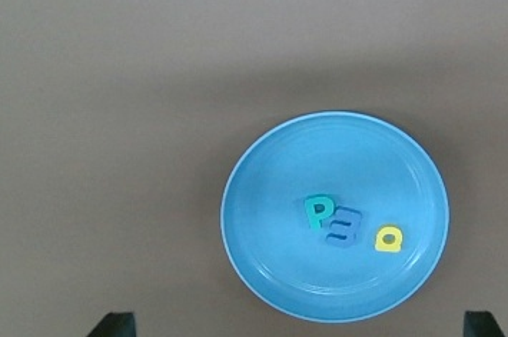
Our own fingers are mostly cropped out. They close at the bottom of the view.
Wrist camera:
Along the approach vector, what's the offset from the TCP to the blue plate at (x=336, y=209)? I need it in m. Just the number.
0.327
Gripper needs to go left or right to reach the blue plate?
right
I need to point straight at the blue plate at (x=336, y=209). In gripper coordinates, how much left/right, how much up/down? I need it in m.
right 0.010, then down 0.051
